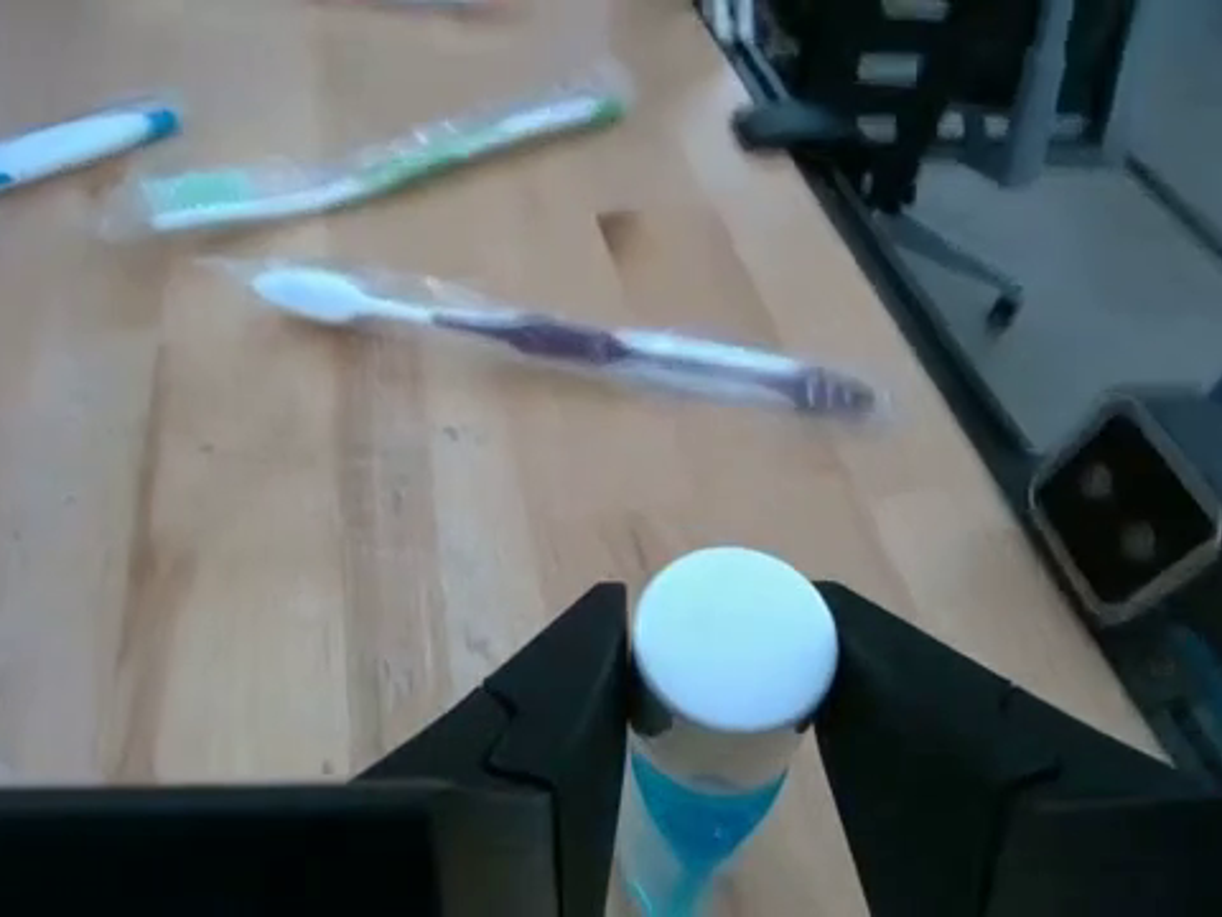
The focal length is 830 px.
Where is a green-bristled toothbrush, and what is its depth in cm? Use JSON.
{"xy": [210, 199], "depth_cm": 25.9}
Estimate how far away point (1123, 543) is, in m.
0.202
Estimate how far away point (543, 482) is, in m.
0.221
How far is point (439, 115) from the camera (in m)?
0.325
